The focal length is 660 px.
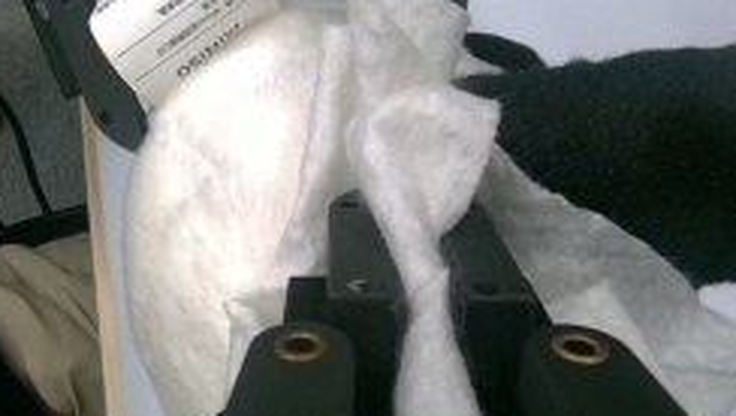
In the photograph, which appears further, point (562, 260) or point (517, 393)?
point (562, 260)

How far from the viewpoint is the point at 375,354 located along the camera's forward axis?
7.8cm

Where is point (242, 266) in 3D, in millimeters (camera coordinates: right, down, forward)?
(-22, 10, 116)

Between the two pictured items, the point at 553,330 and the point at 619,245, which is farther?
the point at 619,245

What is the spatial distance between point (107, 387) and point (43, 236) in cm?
27.9

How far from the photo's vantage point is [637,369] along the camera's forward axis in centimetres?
6.8

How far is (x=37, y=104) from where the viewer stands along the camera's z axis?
1.270 metres

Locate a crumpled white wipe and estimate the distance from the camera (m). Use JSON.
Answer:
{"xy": [420, 206], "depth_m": 0.093}

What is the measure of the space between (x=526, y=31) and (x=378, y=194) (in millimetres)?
315

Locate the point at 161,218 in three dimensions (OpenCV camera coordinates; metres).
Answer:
(-0.042, 0.002, 0.131)

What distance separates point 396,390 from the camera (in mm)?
77

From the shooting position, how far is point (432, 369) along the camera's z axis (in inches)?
3.00

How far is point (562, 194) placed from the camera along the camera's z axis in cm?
10.8

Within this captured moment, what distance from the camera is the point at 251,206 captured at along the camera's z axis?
0.384ft

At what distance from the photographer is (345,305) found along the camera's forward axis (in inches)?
3.03

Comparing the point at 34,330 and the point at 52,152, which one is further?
the point at 52,152

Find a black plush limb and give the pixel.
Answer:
(674, 152)

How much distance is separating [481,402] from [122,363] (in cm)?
25.3

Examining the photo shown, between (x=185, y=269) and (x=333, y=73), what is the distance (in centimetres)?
5.1
